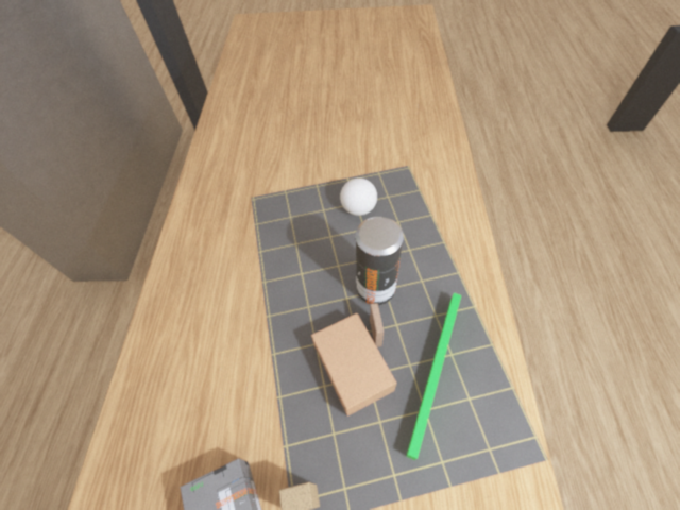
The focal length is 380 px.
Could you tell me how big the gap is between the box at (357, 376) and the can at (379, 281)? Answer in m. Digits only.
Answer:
0.032
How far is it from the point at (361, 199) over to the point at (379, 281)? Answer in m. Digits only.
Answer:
0.157
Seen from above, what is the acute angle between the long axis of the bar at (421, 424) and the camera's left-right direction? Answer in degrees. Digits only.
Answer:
67
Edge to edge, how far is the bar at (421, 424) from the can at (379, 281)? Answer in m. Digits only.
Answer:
0.074
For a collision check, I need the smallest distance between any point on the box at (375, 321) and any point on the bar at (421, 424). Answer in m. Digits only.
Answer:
0.065
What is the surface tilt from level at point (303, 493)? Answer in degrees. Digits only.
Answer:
1
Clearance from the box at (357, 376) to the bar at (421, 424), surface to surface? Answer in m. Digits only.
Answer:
0.034
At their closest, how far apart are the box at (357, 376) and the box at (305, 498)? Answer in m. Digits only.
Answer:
0.076
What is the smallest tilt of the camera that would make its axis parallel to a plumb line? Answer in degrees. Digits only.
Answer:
33
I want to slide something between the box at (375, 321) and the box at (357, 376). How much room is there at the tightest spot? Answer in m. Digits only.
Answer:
0.006
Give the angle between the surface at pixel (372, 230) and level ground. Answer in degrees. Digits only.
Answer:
0
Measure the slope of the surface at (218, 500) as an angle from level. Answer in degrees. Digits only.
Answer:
0
